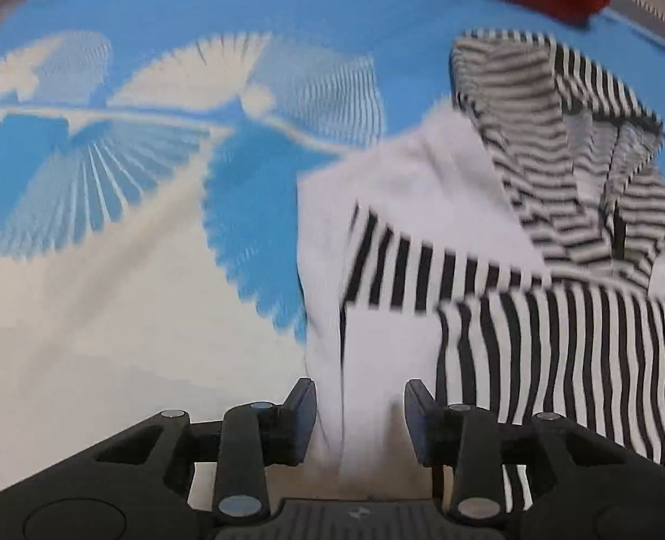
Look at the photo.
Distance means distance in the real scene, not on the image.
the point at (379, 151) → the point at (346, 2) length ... 27.5cm.
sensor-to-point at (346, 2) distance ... 41.8cm.
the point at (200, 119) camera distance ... 29.3cm.
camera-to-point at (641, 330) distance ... 23.4cm.
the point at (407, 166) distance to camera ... 28.0cm.
